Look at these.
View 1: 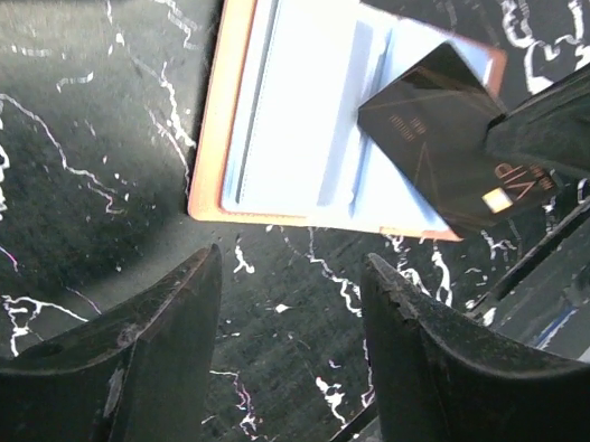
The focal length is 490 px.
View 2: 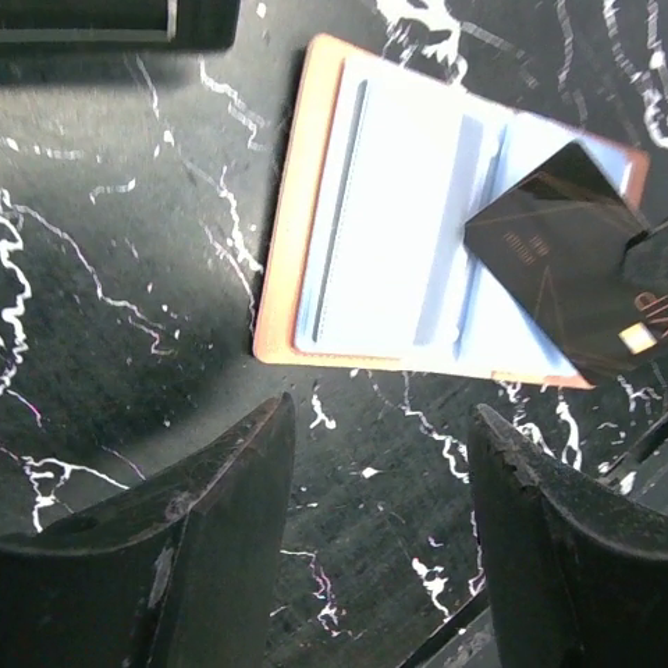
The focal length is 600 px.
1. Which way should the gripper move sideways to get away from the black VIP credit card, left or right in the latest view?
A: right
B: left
B
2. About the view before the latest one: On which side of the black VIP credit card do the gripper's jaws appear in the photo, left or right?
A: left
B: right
A
